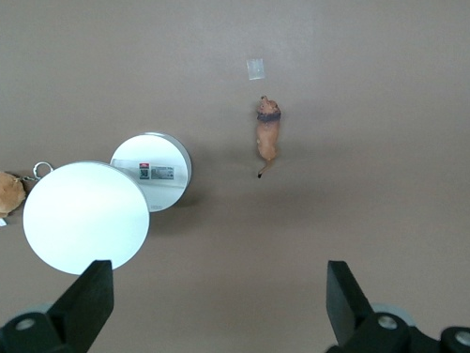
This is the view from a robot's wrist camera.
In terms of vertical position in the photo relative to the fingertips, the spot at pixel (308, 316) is further down.
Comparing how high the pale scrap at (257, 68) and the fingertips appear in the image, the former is higher.
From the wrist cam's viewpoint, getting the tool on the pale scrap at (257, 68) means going up.
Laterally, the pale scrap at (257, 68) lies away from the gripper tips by 30 millimetres to the right.
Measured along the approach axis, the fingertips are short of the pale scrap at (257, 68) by 401 millimetres.
